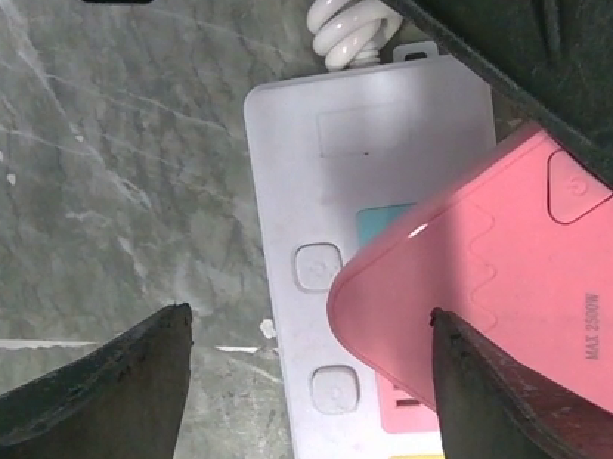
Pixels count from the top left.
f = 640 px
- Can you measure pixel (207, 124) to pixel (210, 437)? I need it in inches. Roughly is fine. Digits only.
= 5
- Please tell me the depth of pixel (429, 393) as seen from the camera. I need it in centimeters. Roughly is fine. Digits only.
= 16
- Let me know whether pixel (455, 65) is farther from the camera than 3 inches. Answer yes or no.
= Yes
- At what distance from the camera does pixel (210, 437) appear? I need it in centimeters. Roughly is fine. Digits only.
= 26
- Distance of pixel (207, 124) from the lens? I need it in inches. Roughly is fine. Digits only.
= 10
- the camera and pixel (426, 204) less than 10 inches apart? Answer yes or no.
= Yes
